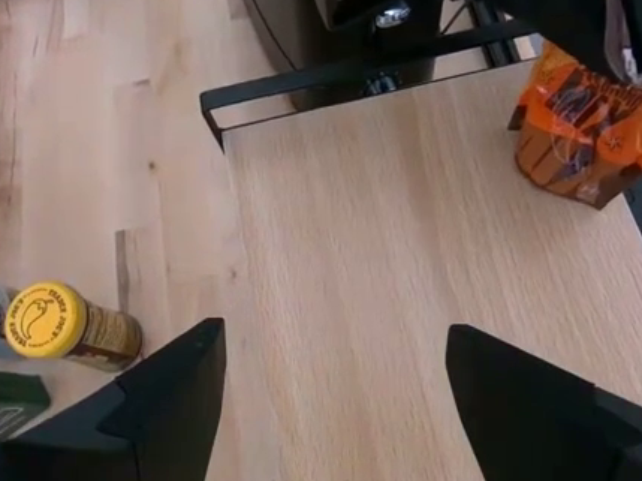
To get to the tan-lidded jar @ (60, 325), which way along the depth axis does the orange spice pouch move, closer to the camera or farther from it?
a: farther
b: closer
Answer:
a: farther
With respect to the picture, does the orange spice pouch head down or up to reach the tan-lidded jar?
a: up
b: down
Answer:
b: down
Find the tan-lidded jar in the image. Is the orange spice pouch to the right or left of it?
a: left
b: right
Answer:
b: right
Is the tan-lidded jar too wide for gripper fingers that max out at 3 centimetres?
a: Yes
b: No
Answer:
a: Yes
